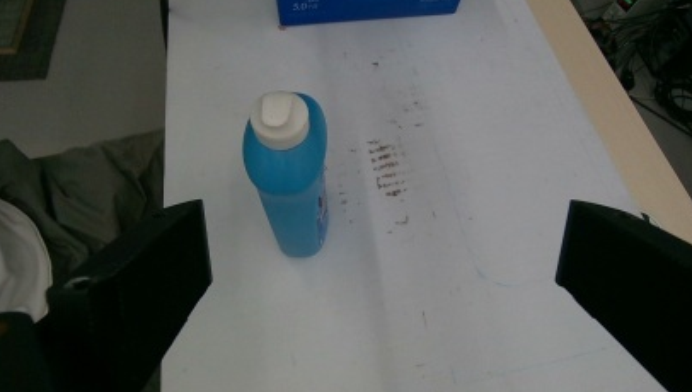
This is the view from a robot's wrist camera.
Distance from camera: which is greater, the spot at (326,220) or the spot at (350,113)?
the spot at (350,113)
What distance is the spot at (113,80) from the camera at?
123.5 cm
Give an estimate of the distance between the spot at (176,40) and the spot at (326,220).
32.3 cm
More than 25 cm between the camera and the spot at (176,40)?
yes
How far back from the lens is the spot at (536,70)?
48.0 cm
